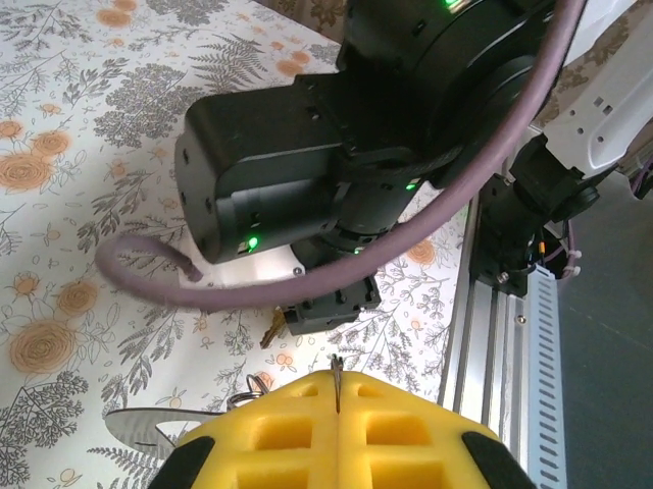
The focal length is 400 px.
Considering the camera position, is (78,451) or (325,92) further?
(78,451)

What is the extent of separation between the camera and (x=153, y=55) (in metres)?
0.50

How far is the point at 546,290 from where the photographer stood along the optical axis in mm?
483

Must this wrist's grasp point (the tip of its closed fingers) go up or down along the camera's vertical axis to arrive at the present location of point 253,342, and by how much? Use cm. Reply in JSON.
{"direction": "down", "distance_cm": 4.8}

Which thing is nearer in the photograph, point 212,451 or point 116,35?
point 212,451

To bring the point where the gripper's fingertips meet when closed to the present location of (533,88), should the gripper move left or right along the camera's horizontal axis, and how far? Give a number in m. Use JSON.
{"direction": "right", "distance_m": 0.061}

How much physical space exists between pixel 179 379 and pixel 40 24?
46.4 centimetres

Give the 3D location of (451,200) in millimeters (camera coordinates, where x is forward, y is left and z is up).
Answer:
(119, -36, 13)

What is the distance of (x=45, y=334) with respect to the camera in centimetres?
29.1

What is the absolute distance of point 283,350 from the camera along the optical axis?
0.34 m

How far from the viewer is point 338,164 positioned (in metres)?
0.16

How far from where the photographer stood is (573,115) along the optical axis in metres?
0.36

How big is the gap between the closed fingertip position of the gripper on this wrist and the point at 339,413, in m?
0.02

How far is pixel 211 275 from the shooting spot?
0.24 meters

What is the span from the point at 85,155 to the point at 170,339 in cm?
21.2

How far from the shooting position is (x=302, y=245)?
0.827ft

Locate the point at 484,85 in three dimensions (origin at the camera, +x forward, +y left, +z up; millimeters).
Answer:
(142, -56, 58)

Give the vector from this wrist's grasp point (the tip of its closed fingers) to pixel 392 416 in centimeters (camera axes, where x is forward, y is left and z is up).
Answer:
(-2.2, -1.0, 0.3)

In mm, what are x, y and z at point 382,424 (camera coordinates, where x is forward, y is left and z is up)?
(73, -10, -33)

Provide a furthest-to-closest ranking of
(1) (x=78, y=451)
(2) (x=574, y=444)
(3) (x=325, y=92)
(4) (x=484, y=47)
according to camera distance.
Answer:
1. (2) (x=574, y=444)
2. (1) (x=78, y=451)
3. (3) (x=325, y=92)
4. (4) (x=484, y=47)

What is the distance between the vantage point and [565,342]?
0.45 metres

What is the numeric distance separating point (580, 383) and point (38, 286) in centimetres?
51.9

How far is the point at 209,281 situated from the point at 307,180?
11.3cm

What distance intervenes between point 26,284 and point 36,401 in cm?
9.3

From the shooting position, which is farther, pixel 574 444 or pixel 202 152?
pixel 574 444

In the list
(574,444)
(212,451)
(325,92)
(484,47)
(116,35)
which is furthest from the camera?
(116,35)

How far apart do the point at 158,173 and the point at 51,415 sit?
23.3cm
